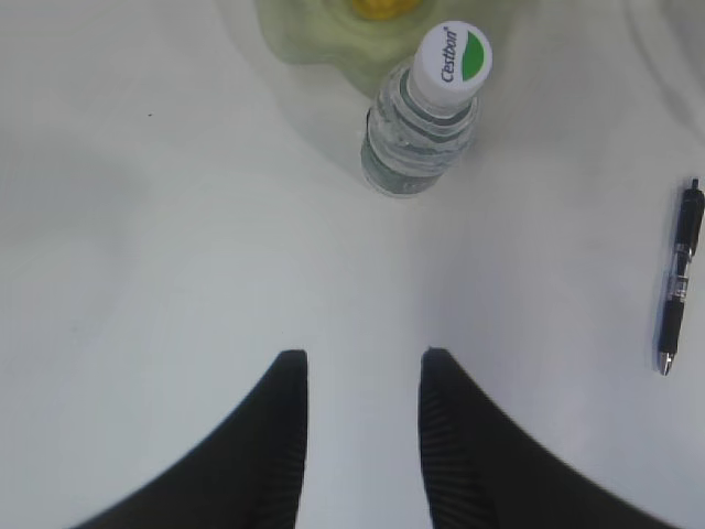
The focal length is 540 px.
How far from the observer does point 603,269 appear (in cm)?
40.3

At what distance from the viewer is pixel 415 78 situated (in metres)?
0.243

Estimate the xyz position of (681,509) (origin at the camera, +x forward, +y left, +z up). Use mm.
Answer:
(389, -235, -188)

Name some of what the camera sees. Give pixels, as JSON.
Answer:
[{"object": "water bottle", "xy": [425, 117]}]

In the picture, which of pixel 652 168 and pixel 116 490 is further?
pixel 652 168

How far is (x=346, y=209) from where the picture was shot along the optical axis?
1.314 feet

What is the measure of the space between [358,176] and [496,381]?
0.180 metres

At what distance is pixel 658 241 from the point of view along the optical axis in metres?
0.406

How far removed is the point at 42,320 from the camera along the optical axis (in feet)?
1.270

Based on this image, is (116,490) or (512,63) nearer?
(116,490)

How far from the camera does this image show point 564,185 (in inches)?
16.05

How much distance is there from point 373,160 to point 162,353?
20.4cm

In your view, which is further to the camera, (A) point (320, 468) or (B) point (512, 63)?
(B) point (512, 63)

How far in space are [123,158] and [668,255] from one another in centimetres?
40.8

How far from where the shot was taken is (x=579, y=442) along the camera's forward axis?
15.40 inches

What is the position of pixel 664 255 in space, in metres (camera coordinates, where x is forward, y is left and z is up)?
(0.406, -0.231, -0.006)

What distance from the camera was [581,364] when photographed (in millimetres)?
396

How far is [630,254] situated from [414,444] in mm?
212
